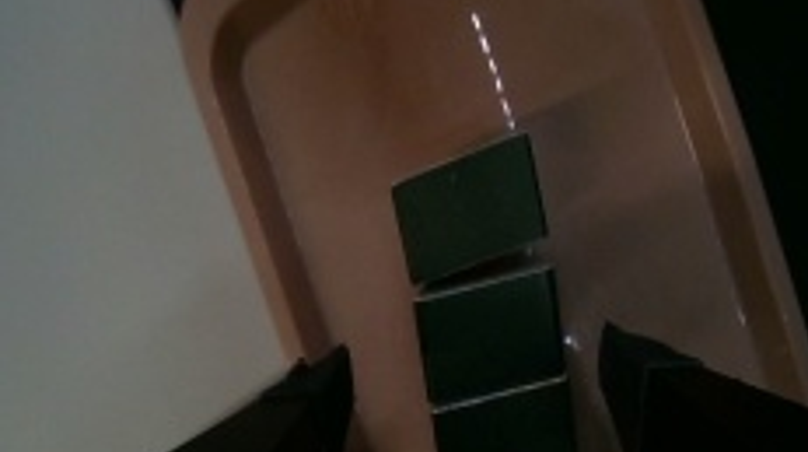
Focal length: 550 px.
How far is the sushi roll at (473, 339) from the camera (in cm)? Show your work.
Real span ≈ 3.7 cm
Edges: (422, 351), (559, 319)
Apparent span = √((559 − 422)² + (351 − 319)²) = 141 px
Distance = focal length × real span ÷ apparent span = 550 × 3.7 ÷ 141 = 14.4 cm
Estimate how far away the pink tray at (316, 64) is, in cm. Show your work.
Real span ≈ 14.7 cm
Edges: (308, 356), (760, 198)
Apparent span = √((760 − 308)² + (356 − 198)²) = 479 px
Distance = focal length × real span ÷ apparent span = 550 × 14.7 ÷ 479 = 16.9 cm
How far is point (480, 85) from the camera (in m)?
0.177
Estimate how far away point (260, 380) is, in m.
0.181
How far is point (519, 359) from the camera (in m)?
0.148
